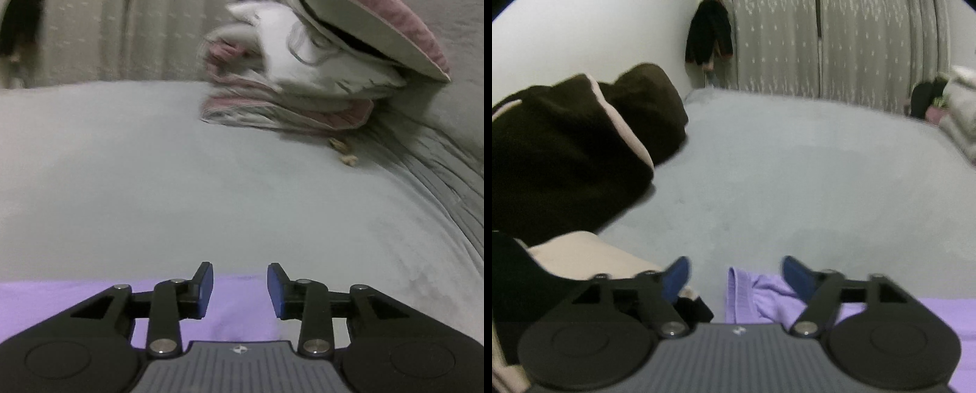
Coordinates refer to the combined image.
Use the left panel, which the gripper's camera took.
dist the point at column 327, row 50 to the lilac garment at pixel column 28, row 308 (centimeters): 71.3
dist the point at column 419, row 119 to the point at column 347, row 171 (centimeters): 25.1
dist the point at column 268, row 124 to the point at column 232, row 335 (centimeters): 56.3
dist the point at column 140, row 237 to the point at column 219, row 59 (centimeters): 55.1
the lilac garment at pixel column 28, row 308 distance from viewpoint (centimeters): 17.5
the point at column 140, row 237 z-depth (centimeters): 29.1
